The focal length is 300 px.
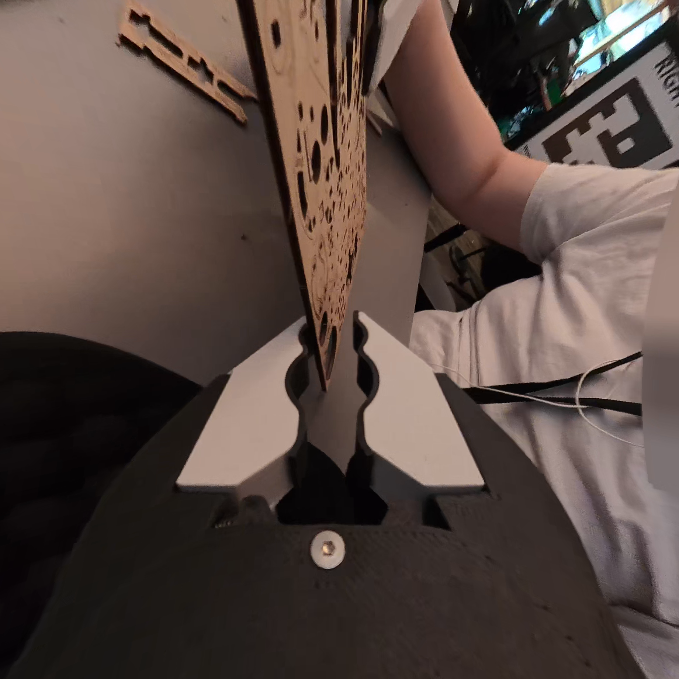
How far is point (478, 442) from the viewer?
73 mm

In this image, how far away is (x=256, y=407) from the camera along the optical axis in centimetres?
8.2

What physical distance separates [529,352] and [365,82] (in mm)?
267

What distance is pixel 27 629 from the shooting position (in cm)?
7.2

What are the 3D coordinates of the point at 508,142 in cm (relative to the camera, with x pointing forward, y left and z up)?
(69.5, -39.1, 45.4)

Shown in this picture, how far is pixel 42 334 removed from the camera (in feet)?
0.303

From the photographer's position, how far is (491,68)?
171.5 centimetres

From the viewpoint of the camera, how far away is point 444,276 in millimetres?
2108

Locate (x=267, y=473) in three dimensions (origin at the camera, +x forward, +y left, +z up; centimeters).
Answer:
(6.7, 1.6, -3.1)

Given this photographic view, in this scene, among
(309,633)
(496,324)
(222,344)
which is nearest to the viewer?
(309,633)

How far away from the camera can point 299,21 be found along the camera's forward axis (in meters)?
0.069

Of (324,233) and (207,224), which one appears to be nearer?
(324,233)

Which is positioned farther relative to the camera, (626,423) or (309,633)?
(626,423)

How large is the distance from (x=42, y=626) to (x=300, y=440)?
50mm

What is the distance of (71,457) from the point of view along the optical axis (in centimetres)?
8.5

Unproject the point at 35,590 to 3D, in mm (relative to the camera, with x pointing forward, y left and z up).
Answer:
(74, 77, -64)

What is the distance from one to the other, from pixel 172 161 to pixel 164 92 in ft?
0.129

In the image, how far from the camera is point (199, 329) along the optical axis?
0.138 meters

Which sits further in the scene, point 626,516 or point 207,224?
point 626,516

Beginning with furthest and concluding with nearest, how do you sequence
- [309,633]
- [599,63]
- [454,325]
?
[599,63]
[454,325]
[309,633]

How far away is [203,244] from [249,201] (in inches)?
1.79

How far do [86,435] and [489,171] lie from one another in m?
0.448

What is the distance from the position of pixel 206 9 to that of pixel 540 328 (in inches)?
14.18
